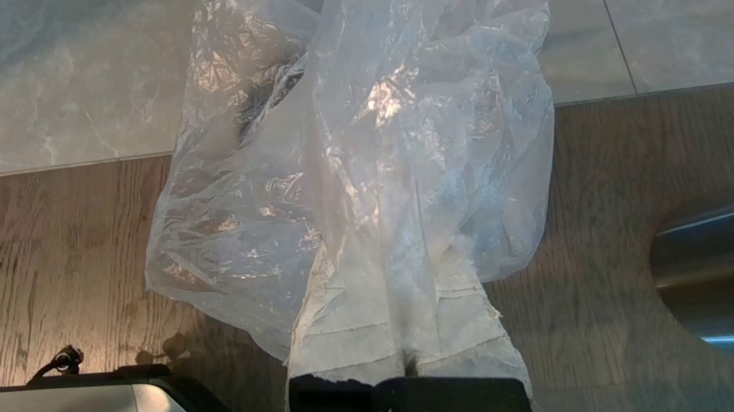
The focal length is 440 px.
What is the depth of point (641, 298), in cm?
65.9
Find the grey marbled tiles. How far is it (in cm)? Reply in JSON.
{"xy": [58, 64], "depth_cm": 86.1}
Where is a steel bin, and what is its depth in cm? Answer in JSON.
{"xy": [717, 268], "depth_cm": 57.4}
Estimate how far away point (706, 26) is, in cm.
77.8
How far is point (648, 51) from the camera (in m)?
0.771
